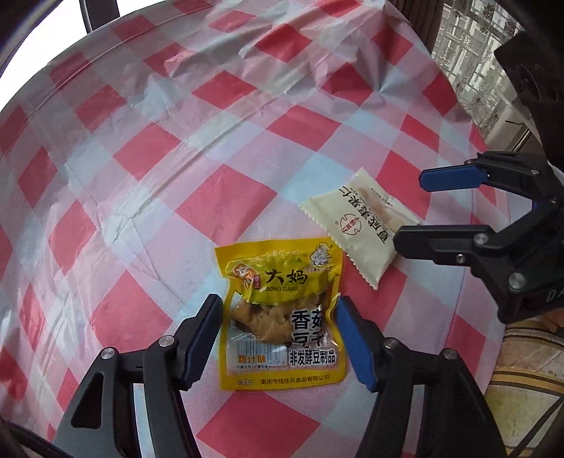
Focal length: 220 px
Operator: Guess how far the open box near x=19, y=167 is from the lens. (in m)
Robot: Open box not found.
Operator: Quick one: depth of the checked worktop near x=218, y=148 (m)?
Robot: ~0.173 m.
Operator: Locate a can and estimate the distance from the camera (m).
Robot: Not visible.
